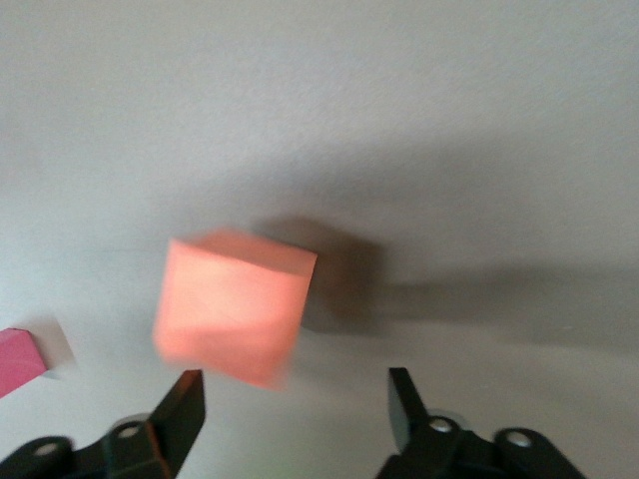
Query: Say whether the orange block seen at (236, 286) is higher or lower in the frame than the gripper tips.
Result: higher
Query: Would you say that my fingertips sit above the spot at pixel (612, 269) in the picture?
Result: no
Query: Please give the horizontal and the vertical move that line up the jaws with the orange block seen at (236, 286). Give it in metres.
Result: left 0.025, up 0.041
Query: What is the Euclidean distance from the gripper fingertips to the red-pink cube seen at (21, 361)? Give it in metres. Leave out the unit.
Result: 0.313
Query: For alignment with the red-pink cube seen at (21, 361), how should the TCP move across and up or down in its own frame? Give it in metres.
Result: left 0.254, down 0.067
